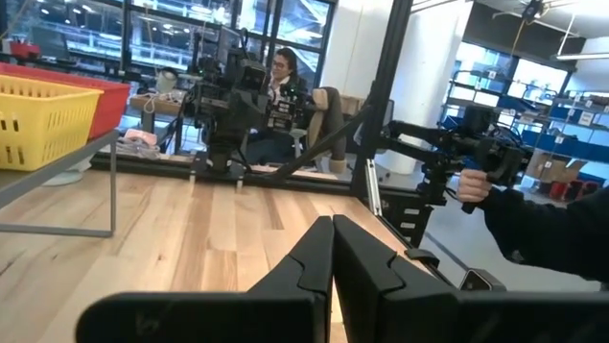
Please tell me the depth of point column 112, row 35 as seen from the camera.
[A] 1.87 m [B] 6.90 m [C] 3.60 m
C

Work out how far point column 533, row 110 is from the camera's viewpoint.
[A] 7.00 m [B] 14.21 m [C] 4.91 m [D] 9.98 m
C

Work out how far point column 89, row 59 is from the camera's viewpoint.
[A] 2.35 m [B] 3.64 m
B

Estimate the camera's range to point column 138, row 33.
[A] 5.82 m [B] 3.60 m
B

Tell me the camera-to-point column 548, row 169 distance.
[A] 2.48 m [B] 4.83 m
B

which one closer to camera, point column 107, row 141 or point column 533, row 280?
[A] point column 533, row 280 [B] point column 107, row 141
B

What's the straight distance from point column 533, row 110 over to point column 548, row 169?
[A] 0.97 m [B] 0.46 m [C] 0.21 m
A

